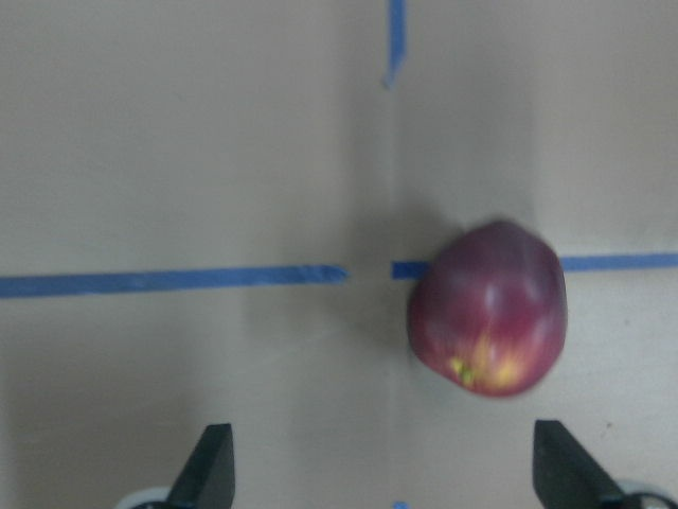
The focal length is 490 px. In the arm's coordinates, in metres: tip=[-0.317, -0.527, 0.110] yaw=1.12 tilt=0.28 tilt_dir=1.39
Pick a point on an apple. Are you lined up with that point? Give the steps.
Apple: at (469, 326)
Going straight down, the gripper lands at: (309, 353)
Offset right in the picture ≈ 0.071 m
Offset up in the picture ≈ 0.019 m
Picture right, in the arm's axes = (cos(yaw), sin(yaw)) = (cos(1.12), sin(1.12)) = (0.436, 0.900)
Picture up, in the arm's axes = (-sin(yaw), cos(yaw)) = (-0.900, 0.436)
Move = offset right × picture right + offset up × picture up = 0.071 × (0.436, 0.900) + 0.019 × (-0.900, 0.436) = (0.014, 0.072) m
New position = tip + move = (-0.317, -0.527) + (0.014, 0.072) = (-0.303, -0.455) m
Length of the move = √(0.014² + 0.072²) = 0.073 m
Lined up (within 0.02 m)? 0.073 ≥ 0.02, so no
